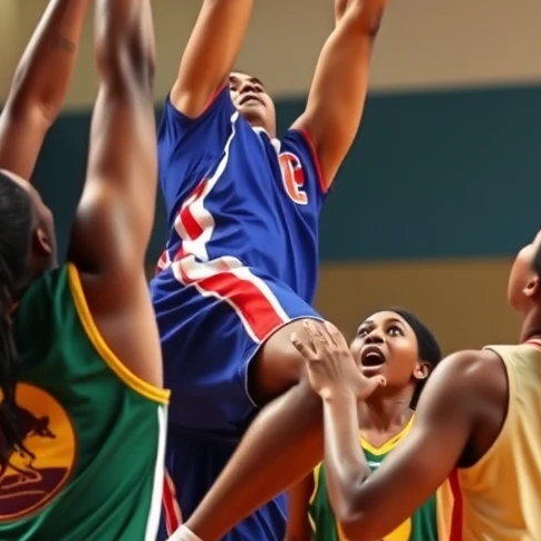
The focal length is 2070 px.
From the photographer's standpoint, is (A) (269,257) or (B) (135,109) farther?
(A) (269,257)

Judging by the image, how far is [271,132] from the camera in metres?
4.73

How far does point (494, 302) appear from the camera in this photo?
13.5 m

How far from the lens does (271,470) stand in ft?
12.7

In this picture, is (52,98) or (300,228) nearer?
(52,98)

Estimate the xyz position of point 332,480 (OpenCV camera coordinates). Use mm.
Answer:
(98, 327, 3245)

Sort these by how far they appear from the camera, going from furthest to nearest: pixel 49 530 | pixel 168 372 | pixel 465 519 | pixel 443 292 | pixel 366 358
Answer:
1. pixel 443 292
2. pixel 366 358
3. pixel 168 372
4. pixel 465 519
5. pixel 49 530

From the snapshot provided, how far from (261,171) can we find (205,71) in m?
0.28

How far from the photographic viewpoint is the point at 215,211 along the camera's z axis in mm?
4437

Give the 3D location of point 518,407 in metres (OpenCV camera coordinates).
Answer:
(0.38, 0.21, 3.16)

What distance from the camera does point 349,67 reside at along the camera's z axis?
4.77m

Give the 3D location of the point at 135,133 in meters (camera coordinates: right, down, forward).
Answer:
(-0.19, -0.19, 2.84)

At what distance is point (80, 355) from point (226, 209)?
1.73m

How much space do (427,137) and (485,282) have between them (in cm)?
109

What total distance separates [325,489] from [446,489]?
1.83m

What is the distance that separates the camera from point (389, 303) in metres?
14.0

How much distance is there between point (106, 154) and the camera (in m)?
2.82

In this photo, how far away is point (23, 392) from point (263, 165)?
185cm

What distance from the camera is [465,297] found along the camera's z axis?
13.7 m

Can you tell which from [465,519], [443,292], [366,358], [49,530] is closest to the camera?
[49,530]

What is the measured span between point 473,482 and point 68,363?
0.75 m

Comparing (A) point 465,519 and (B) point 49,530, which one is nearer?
(B) point 49,530

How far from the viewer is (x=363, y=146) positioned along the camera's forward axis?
14.1 metres
